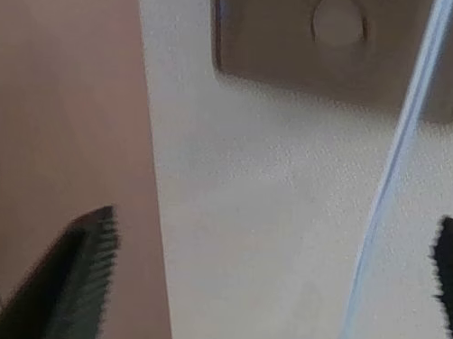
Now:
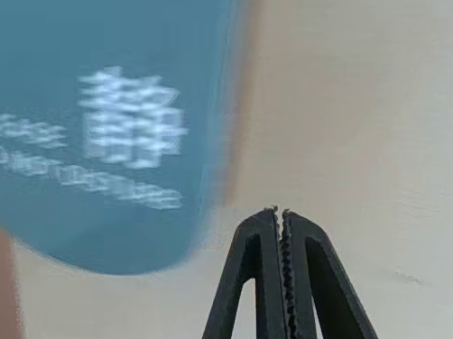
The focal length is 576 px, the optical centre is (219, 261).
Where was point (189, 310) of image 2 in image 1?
[395, 240]
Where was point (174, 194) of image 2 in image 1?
moved
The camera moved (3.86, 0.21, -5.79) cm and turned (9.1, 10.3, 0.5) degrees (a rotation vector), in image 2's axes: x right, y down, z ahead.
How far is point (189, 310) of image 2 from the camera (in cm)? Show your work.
Same point in image 1: (395, 240)
Lens distortion: small
With the camera's turn undone = (395, 240) rotated by (-9.1, -10.3, -0.5) degrees = (287, 330)
Disparity in x = 287 - 189 = 98 px
Pixels from centre = 287 - 219 = 68 px
Depth = (focal length · move right - pixels from centre · move ahead) / disparity = (576 · 3.86 - 68 · (-5.79)) / 98 = (2223.36 - (-393.72)) / 98 = 2617.08 / 98 = 26.7 cm
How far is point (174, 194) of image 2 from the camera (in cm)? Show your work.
Same point in image 1: it moved, so can't triangulate
Estimated depth ≈ 14.4 cm
